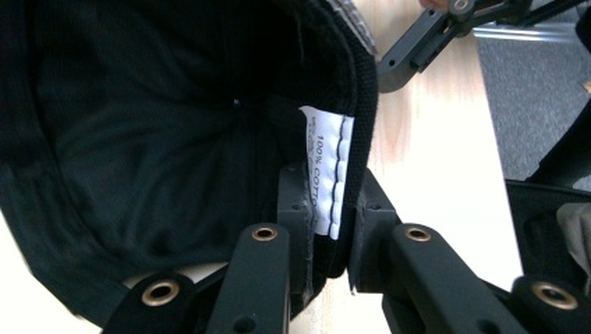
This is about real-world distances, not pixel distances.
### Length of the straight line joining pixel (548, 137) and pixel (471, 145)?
About 103.7 cm

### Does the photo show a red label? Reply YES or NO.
NO

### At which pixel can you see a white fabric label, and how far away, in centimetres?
(328, 173), 8.1 cm

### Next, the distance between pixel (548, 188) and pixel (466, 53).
About 26.0 cm

